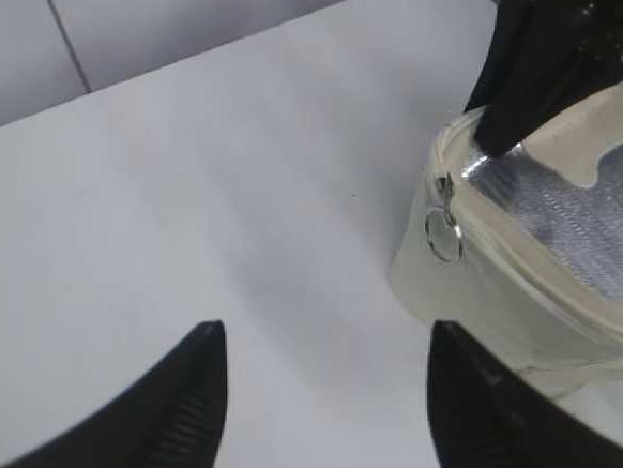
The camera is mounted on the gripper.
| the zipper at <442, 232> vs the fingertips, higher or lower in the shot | higher |
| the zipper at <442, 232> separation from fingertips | 14.4 cm |
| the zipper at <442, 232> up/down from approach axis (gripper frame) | down: 2.1 cm |
